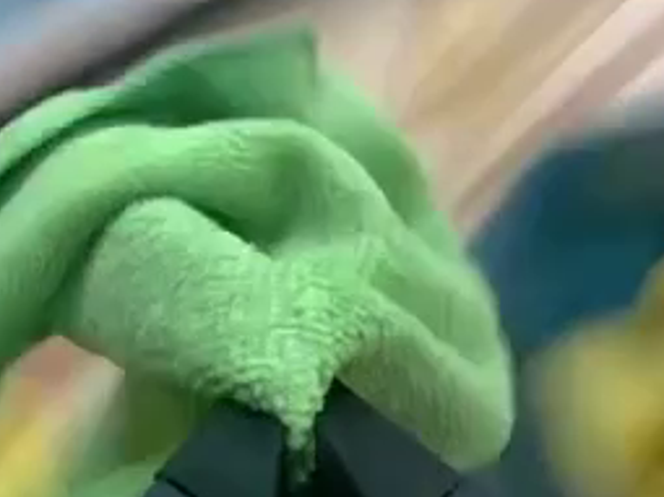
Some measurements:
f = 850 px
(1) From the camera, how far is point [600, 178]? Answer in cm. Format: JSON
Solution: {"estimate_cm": 34.4}
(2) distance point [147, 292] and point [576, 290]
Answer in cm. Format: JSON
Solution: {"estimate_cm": 34.3}
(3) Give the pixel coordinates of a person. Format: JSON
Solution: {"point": null}
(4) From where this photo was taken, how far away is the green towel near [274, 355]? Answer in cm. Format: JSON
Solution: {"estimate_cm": 9.5}
